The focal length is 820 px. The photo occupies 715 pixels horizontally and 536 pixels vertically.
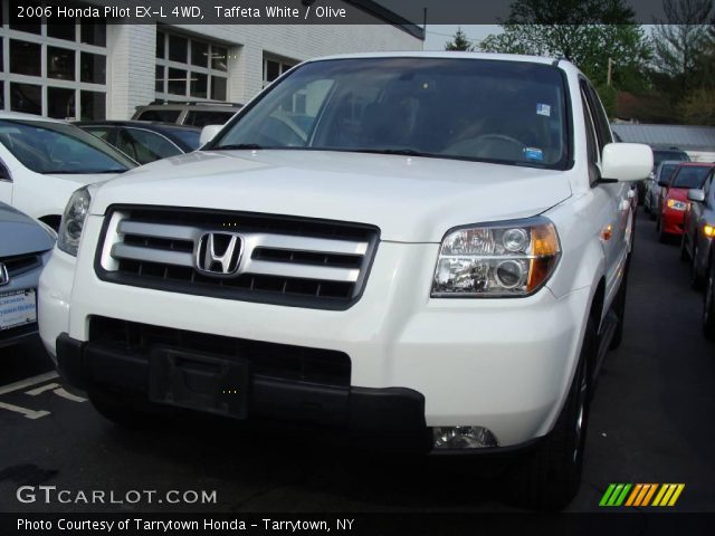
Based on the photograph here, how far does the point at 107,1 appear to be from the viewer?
15.1 meters

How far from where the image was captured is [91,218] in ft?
10.3

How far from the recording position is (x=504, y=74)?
13.4 feet

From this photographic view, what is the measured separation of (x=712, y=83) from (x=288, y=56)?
133ft

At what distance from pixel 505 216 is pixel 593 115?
2.10m

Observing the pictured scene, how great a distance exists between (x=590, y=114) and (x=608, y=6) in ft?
231

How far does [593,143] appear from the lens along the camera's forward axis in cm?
419

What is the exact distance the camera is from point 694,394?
506 centimetres

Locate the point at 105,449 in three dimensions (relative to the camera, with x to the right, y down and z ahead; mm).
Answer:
(-1152, 830, 3752)

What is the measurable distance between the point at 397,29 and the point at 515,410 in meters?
29.1

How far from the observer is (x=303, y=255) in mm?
2770

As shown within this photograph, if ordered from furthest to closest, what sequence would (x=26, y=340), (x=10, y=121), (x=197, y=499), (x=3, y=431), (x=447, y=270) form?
(x=10, y=121)
(x=26, y=340)
(x=3, y=431)
(x=197, y=499)
(x=447, y=270)

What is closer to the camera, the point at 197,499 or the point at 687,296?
the point at 197,499

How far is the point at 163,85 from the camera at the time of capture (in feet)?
57.6

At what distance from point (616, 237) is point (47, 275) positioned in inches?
113

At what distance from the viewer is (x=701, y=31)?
56.0m

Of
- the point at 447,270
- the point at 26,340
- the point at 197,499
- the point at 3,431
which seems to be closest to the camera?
the point at 447,270

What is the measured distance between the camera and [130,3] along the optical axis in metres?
15.8

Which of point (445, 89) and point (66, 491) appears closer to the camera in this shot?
point (66, 491)

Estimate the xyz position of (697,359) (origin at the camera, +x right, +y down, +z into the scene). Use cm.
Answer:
(247, 66, 595)

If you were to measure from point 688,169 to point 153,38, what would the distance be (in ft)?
34.6

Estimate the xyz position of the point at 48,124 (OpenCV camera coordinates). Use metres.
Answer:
(-3.05, -1.42, 8.10)
